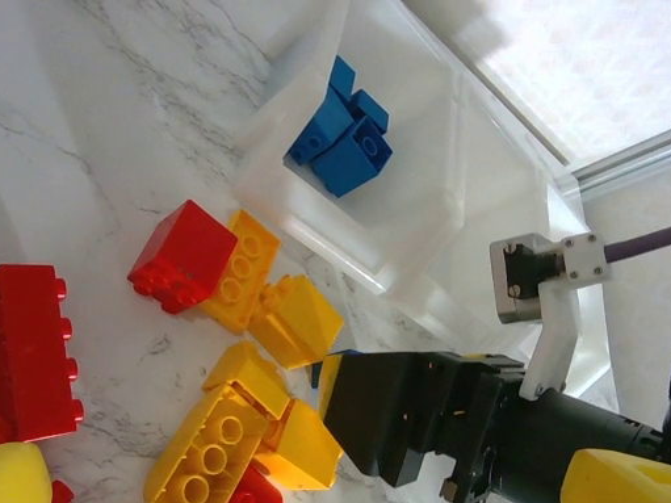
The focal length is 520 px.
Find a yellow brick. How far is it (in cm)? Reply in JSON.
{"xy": [194, 476], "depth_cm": 22.1}
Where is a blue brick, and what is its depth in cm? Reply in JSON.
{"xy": [359, 156], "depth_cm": 33.1}
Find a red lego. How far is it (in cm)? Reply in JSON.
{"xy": [177, 269], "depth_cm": 23.0}
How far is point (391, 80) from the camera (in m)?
0.379
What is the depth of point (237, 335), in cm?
28.0
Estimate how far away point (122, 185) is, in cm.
25.8
